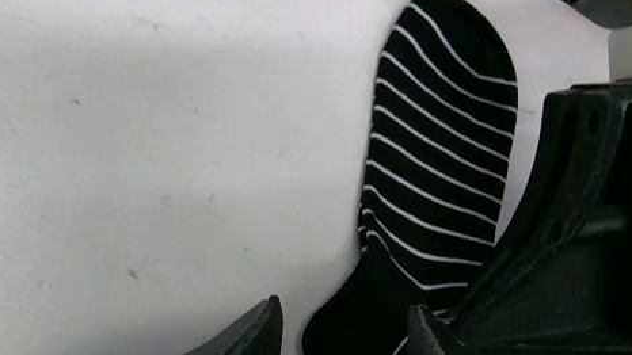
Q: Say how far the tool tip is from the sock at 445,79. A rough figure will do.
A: 5 in
